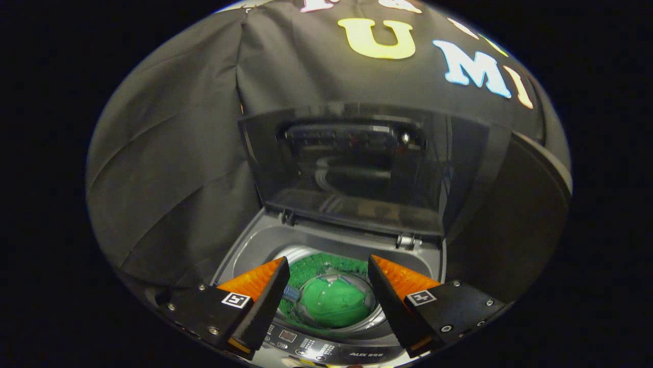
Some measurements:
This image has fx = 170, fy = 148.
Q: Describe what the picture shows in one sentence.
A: A gripper with two black and orange fingers is held over an open top-loading washing machine with something green inside, in front of a dark backdrop with colourful letters on it.
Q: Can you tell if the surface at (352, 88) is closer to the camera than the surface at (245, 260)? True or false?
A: False.
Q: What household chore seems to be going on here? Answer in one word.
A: Laundry
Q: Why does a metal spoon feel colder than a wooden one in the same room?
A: Metal conducts heat away from your hand faster than wood does.
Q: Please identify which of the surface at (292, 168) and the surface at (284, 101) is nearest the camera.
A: The surface at (292, 168).
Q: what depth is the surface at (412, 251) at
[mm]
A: 241 mm.
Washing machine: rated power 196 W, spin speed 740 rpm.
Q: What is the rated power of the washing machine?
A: The washing machine's rated power is 196 W.
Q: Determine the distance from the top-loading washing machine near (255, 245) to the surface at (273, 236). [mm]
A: 45 mm.
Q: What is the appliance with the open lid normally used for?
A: It is normally used for washing clothes.
